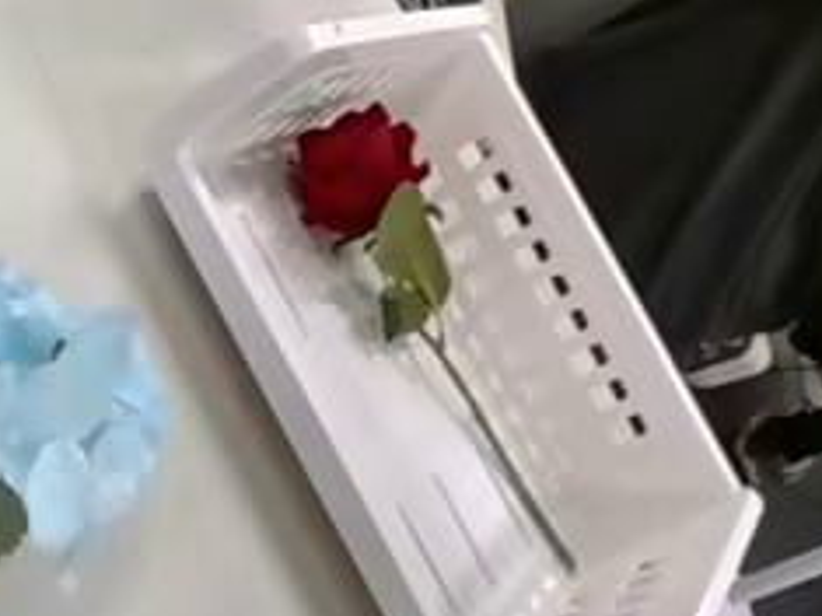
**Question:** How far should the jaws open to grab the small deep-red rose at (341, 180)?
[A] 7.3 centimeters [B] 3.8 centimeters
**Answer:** [A]

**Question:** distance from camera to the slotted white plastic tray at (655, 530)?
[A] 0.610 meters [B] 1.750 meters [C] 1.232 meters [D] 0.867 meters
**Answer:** [D]

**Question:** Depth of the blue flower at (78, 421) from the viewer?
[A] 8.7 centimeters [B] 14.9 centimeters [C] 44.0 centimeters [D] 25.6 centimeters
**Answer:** [C]

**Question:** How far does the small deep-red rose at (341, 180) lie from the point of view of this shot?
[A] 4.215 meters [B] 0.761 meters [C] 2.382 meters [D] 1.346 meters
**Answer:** [B]

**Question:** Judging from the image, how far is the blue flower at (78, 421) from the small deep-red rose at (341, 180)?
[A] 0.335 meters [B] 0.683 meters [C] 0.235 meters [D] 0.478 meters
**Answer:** [A]

